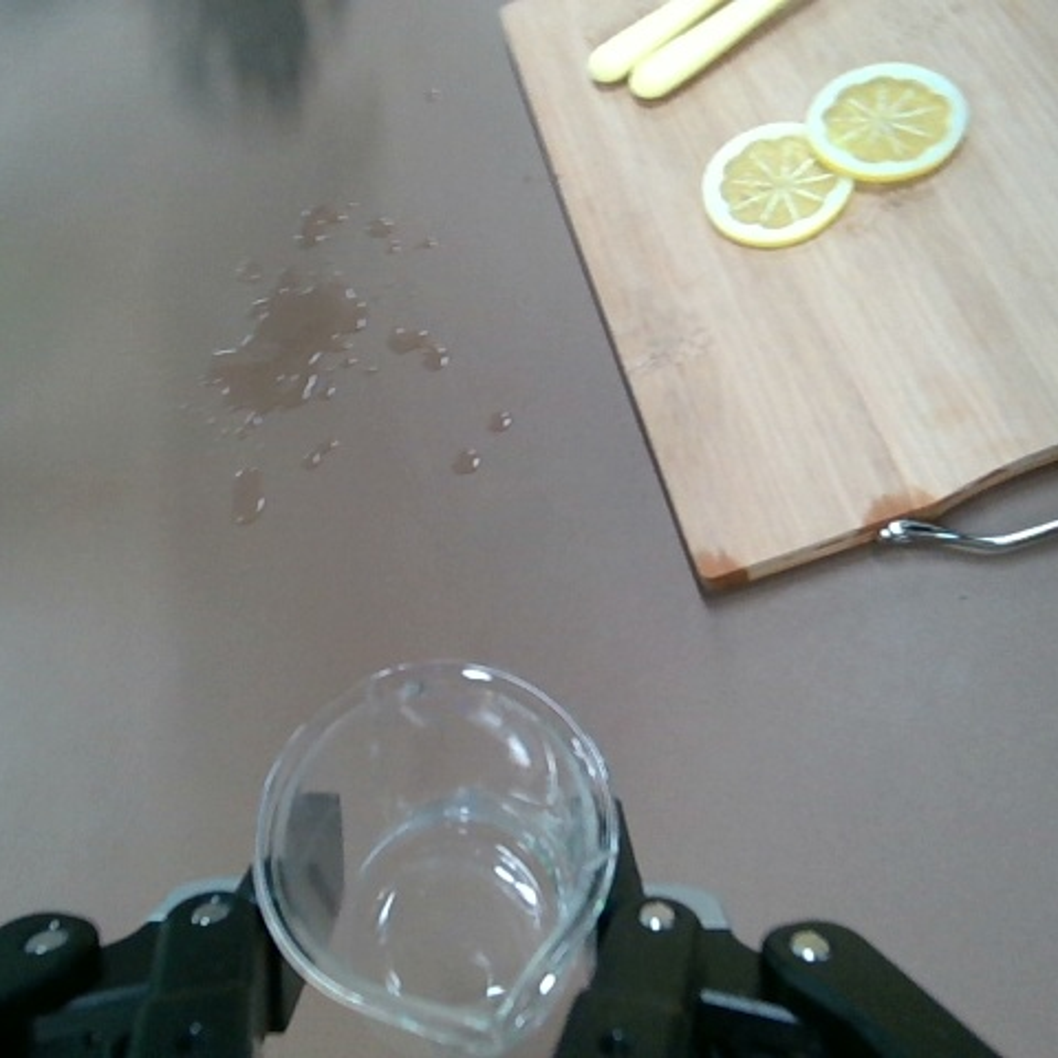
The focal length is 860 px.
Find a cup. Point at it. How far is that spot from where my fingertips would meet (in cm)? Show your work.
Where the fingertips would meet: pixel (460, 843), depth ≈ 16.4 cm
Cup: pixel (439, 821), depth ≈ 18.5 cm
Ahead = object depth - fingertip depth = 18.5 - 16.4 = 2.1 cm
Right of the fingertips ≈ -0.6 cm
Down from the fingertips ≈ 0.3 cm
Straight-line distance = sqrt(ahead^2 + right^2 + down^2) = sqrt(2.1^2 + (-0.6)^2 + 0.3^2) = 2.2 cm
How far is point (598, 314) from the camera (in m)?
0.367
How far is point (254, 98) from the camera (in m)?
0.510
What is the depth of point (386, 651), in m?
0.344
